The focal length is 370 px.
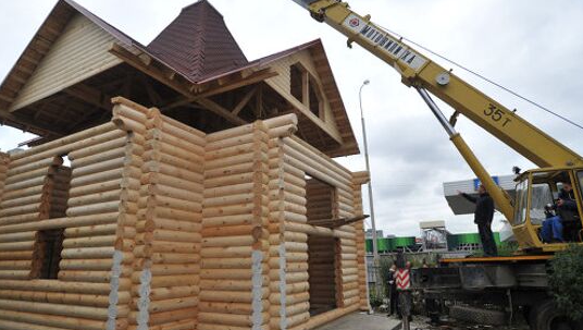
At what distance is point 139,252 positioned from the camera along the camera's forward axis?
21.8ft

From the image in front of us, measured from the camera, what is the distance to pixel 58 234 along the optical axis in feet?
37.1

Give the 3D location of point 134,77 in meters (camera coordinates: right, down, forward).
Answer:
(-4.10, -2.27, 9.52)

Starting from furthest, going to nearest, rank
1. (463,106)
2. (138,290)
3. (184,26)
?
(184,26)
(463,106)
(138,290)

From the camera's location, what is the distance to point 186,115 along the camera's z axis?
11.2 meters

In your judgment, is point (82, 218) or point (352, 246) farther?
point (352, 246)

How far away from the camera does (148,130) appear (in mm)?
7319

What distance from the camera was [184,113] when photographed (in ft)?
36.3

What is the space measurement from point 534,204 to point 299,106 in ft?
20.5

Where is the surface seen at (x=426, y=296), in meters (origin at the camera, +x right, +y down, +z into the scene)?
(3.44, 3.35, 9.56)

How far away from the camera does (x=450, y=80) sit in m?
10.5

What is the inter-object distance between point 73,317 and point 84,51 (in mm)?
6258

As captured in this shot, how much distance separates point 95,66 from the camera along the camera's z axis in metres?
8.62

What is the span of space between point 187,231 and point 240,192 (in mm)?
1398

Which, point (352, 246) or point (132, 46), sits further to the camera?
point (352, 246)

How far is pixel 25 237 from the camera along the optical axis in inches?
342

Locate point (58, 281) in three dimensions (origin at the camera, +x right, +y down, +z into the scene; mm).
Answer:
(-4742, 2361, 7390)

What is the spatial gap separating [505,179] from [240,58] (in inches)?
856

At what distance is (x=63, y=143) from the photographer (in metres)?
8.57

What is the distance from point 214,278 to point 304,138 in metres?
6.90

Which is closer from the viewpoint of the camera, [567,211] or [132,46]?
[132,46]

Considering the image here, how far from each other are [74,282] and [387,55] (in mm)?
10069

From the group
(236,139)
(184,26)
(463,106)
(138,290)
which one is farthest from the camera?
(184,26)
